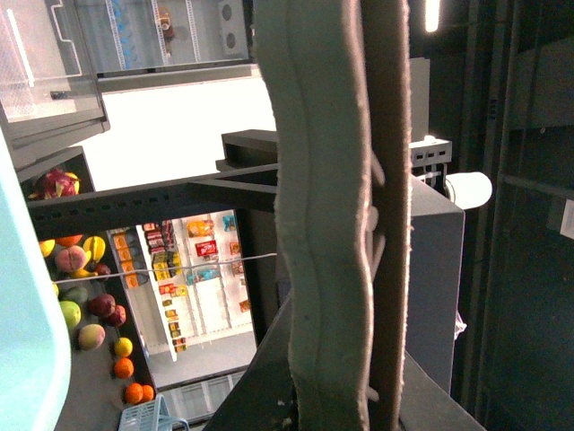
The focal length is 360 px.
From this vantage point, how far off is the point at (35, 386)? Its depth is about 18 centimetres.
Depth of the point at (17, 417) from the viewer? That's 16 centimetres.
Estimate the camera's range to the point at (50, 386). The depth is 18 centimetres.
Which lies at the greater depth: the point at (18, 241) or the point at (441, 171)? The point at (441, 171) is further away.
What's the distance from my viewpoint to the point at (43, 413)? It's 17 centimetres away.
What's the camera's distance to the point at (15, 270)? It's 18 centimetres away.
